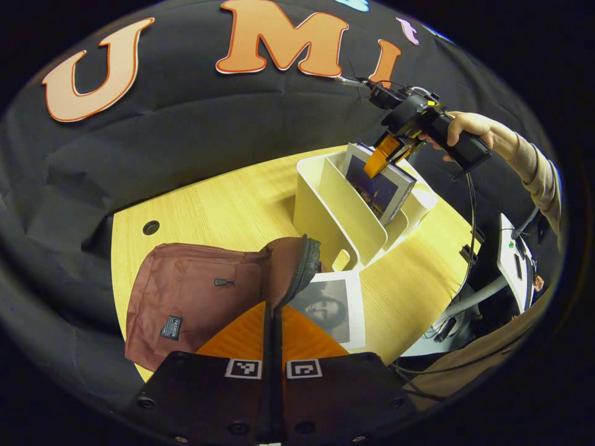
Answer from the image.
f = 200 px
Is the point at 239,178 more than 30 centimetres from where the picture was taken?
Yes
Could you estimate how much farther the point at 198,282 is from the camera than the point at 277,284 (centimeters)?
14.2 centimetres behind.
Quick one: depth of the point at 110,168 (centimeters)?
Looks like 32.3 centimetres.
